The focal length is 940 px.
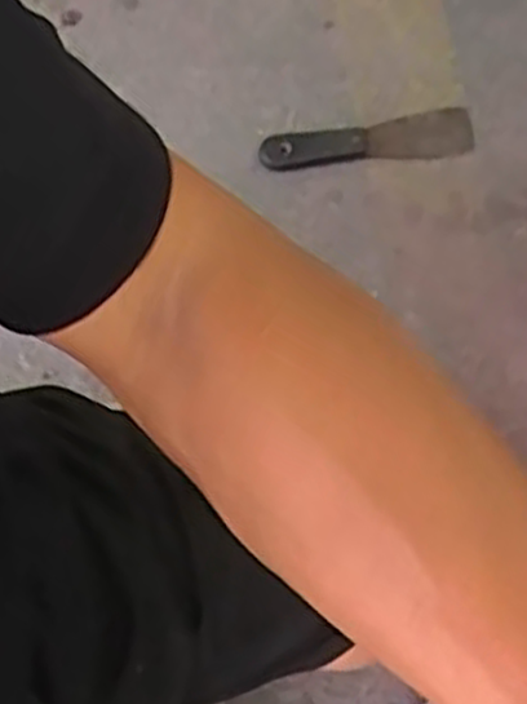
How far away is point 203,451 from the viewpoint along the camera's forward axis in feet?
0.916

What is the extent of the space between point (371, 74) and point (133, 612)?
2.022 ft

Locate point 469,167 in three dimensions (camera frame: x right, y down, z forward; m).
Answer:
(0.197, -0.176, 0.896)

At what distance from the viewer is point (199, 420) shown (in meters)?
0.278

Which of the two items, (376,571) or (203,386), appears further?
(203,386)

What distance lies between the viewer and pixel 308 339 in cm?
26.0

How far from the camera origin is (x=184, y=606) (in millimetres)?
552

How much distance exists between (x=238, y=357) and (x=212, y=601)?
0.340m

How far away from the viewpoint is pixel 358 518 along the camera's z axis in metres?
0.244

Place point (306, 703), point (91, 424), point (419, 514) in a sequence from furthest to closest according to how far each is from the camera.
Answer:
point (306, 703) > point (91, 424) > point (419, 514)

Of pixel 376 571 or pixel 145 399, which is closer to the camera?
pixel 376 571

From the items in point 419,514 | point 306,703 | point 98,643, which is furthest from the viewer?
point 306,703

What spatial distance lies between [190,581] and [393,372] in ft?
1.114

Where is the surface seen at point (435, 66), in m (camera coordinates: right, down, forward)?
(0.167, -0.275, 0.911)

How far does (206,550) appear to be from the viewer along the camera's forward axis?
0.571 m

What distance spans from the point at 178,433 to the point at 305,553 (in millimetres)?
55

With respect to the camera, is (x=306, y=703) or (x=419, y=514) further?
(x=306, y=703)

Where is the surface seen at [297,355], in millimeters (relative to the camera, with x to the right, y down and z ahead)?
(9, 1, 259)

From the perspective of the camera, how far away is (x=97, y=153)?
0.266 meters

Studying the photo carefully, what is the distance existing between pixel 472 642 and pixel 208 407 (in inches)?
3.91

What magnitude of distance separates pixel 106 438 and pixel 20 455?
3.56 inches

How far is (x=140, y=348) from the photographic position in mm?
281

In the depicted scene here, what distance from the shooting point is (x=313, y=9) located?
988 millimetres
